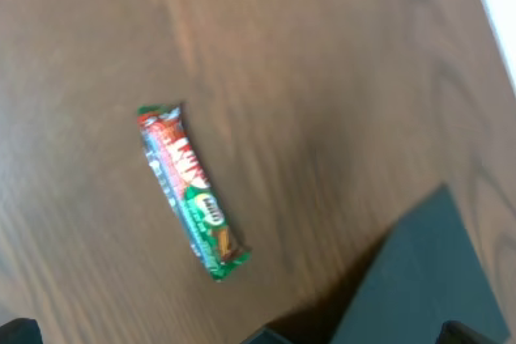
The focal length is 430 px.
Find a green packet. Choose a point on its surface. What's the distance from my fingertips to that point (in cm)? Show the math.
Where the fingertips would meet: pixel (230, 343), depth ~ 9.5 cm
Green packet: pixel (218, 249), depth ~ 31.6 cm
Ahead = object depth - fingertip depth = 31.6 - 9.5 = 22.1 cm
Right of the fingertips ~ -1.1 cm
Down from the fingertips ~ 0.8 cm
Total distance = sqrt(ahead**2 + right**2 + down**2) = sqrt(22.1**2 + (-1.1)**2 + 0.8**2) = 22.1 cm
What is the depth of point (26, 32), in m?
0.288
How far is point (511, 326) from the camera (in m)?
0.476
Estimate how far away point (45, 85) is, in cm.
29.3
